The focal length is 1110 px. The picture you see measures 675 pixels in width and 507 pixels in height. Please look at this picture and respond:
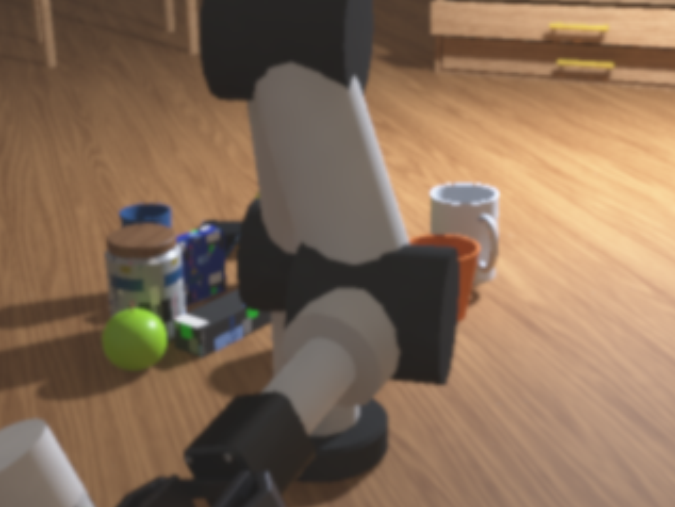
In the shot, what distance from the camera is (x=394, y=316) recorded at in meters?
0.781

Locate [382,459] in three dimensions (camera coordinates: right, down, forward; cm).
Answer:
(4.1, 19.1, 103.4)

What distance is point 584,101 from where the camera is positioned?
2343mm

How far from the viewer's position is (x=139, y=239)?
1.250 m

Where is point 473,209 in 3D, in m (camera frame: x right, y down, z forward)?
(0.167, -0.054, 1.399)

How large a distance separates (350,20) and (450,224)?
0.620 meters

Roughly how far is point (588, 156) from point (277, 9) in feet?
4.081

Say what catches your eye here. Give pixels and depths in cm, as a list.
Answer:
- jar [145, 273]: 123.4 cm
- mug [469, 220]: 140.3 cm
- box [216, 324]: 125.0 cm

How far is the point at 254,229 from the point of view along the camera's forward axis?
0.959 meters

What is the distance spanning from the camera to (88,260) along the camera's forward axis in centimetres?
153.6

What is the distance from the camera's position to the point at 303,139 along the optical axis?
818mm

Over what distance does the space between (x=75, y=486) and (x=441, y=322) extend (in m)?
0.312

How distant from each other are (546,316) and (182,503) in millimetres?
747

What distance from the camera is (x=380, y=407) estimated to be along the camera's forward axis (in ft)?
3.488

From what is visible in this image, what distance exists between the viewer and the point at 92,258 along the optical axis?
5.063 ft
